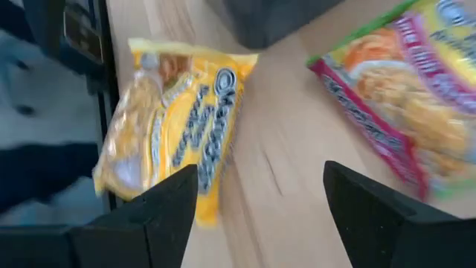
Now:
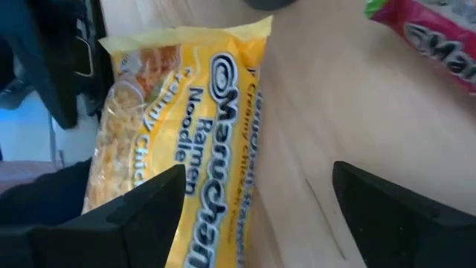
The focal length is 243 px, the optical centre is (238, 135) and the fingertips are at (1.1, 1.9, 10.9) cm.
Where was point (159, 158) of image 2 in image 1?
[174, 124]
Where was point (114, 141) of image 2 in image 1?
[135, 112]
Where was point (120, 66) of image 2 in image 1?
[140, 61]
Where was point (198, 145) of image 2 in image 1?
[203, 119]
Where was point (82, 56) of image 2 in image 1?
[95, 45]
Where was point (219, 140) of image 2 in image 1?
[218, 117]
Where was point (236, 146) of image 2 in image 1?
[230, 122]
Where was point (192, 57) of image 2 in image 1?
[202, 66]
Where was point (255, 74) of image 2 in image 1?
[243, 84]
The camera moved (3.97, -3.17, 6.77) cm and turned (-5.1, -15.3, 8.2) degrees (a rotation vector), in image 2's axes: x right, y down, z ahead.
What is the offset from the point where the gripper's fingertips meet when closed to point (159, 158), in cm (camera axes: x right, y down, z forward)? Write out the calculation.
In image 1: (174, 124)
Lens distortion: small
Corrected for the turn = (174, 124) rotated by (5.1, 15.3, -8.2) degrees = (238, 107)
Shift in x = 238 − 159 = 79 px
Pixels from centre = 238 − 238 = 0 px
Depth = (focal length × move right − pixels from centre × move ahead) ÷ shift = (243 × 3.97 − 0 × 6.77) ÷ 79 = (964.71 − 0) ÷ 79 = 964.71 ÷ 79 = 12.2 cm
Right of the camera = (x − centre x) × depth ÷ focal length = (159 − 238) × 12.2 ÷ 243 = -4.0 cm
Down from the camera = (y − centre y) × depth ÷ focal length = (158 − 135) × 12.2 ÷ 243 = 1.2 cm
Offset = (right, down, depth) − fingertips = (-4.0, 1.2, 12.2) − (1.1, 1.9, 10.9) = (-5.1, -0.7, 1.3) cm
Between the fingers? no
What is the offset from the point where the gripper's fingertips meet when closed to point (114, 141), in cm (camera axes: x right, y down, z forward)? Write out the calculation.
In image 1: (135, 112)
Lens distortion: small
Corrected for the turn = (135, 112) rotated by (5.1, 15.3, -8.2) degrees = (201, 102)
Shift in x = 201 − 114 = 87 px
Pixels from centre = 201 − 238 = -37 px
Depth = (focal length × move right − pixels from centre × move ahead) ÷ shift = (243 × 3.97 − (-37) × 6.77) ÷ 87 = (964.71 − (-250.49)) ÷ 87 = 1215.2 ÷ 87 = 14.0 cm
Right of the camera = (x − centre x) × depth ÷ focal length = (114 − 238) × 14.0 ÷ 243 = -7.1 cm
Down from the camera = (y − centre y) × depth ÷ focal length = (141 − 135) × 14.0 ÷ 243 = 0.3 cm
Offset = (right, down, depth) − fingertips = (-7.1, 0.3, 14.0) − (1.1, 1.9, 10.9) = (-8.2, -1.6, 3.1) cm
Between the fingers? no
